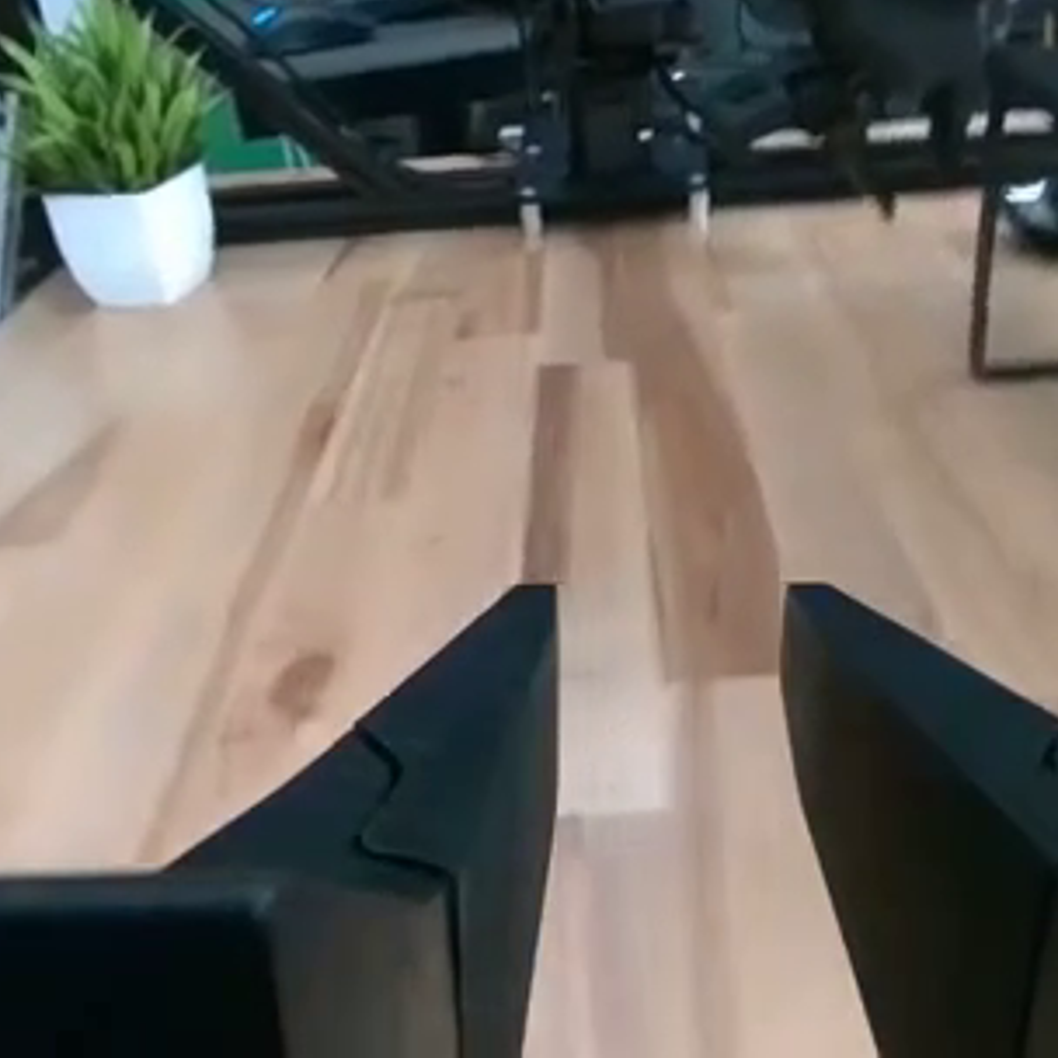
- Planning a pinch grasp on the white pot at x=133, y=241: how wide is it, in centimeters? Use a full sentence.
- The white pot at x=133, y=241 has a width of 8.3cm.
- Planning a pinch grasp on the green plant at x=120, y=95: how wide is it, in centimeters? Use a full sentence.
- The green plant at x=120, y=95 has a width of 10.0cm.
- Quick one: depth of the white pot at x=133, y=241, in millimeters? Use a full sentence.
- The camera is separated from the white pot at x=133, y=241 by 619mm.
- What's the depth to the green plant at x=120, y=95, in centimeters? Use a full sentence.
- The camera is separated from the green plant at x=120, y=95 by 58.1cm.
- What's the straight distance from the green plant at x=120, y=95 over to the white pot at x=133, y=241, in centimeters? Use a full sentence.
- The vector from the green plant at x=120, y=95 to the white pot at x=133, y=241 has a length of 7.8cm.
